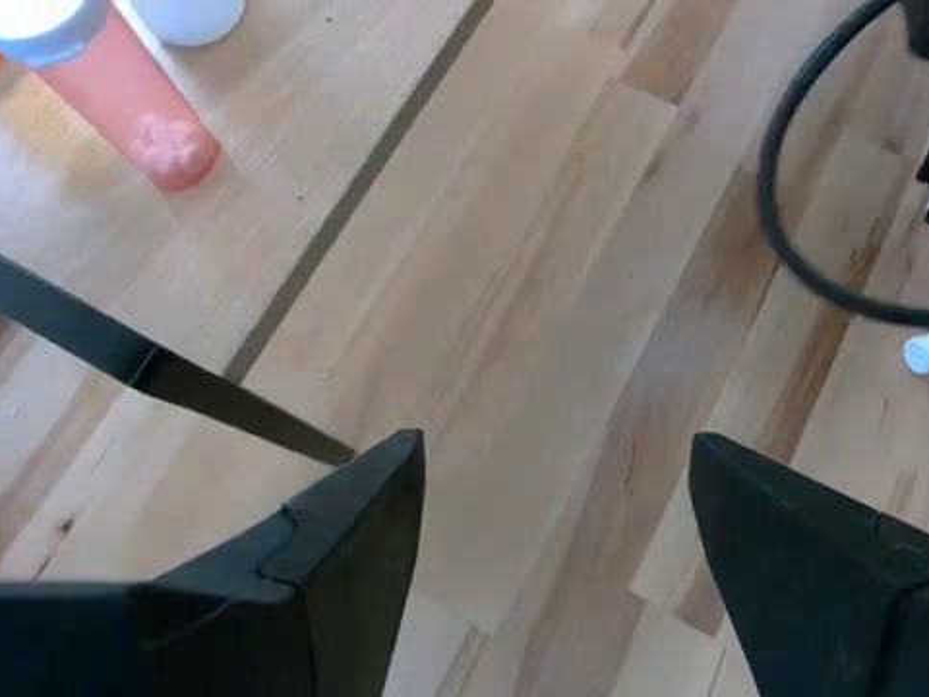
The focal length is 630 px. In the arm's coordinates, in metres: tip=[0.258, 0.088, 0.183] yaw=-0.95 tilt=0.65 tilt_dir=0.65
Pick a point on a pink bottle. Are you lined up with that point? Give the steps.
Pink bottle: at (72, 37)
Going straight down, the gripper lands at: (543, 517)
Error right in the picture ≈ -0.101 m
Error up in the picture ≈ 0.086 m
Picture right, in the arm's axes = (cos(yaw), sin(yaw)) = (cos(-0.95), sin(-0.95)) = (0.582, -0.813)
Picture up, in the arm's axes = (-sin(yaw), cos(yaw)) = (0.813, 0.582)
Move = error right · picture right + error up · picture up = -0.101 · (0.582, -0.813) + 0.086 · (0.813, 0.582) = (0.011, 0.132) m
New position = tip + move = (0.258, 0.088) + (0.011, 0.132) = (0.269, 0.220) m
Length of the move = √(0.011² + 0.132²) = 0.132 m
Lined up (within 0.02 m)? 0.132 ≥ 0.02, so no
